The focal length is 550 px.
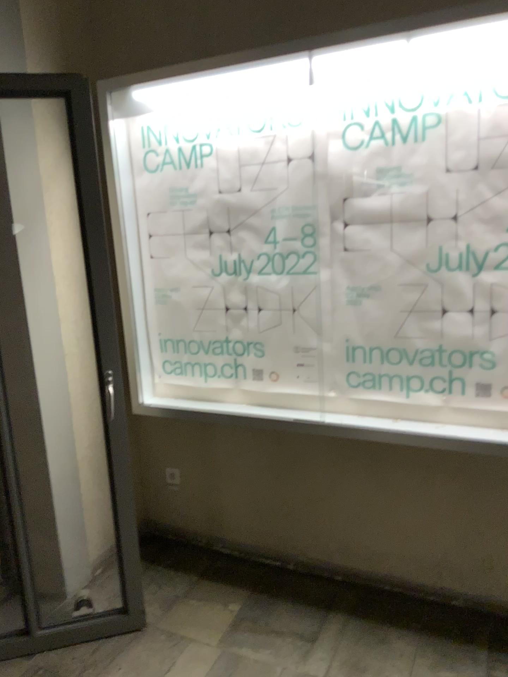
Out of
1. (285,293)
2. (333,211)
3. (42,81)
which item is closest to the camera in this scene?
(42,81)

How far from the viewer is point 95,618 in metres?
2.19

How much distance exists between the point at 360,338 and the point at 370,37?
1.10 m

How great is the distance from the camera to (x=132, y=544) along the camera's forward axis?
2.16 meters

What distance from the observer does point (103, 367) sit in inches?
80.7

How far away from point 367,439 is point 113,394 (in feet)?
3.41

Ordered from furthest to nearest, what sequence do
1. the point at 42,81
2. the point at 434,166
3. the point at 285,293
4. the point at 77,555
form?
1. the point at 77,555
2. the point at 285,293
3. the point at 434,166
4. the point at 42,81

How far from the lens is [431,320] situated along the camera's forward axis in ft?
6.90

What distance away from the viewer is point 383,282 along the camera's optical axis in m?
2.15

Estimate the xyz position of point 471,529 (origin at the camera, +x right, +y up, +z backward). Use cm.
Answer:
(87, -79, -221)

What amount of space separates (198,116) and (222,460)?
1.56 metres

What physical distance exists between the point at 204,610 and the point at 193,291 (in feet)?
4.52

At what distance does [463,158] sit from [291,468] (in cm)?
147

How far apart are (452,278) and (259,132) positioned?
37.9 inches

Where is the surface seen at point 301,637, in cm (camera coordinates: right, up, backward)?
(19, -119, -216)

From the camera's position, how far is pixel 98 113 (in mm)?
2473

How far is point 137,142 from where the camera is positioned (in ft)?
8.19

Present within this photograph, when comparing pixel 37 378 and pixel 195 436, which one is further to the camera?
pixel 195 436

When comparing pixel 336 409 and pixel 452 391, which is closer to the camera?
pixel 452 391

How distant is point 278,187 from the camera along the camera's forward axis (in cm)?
226

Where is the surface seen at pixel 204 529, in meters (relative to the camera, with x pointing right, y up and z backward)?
(-0.25, -1.00, -2.80)

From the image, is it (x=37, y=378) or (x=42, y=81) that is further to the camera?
(x=37, y=378)

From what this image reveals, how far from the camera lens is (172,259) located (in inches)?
100.0
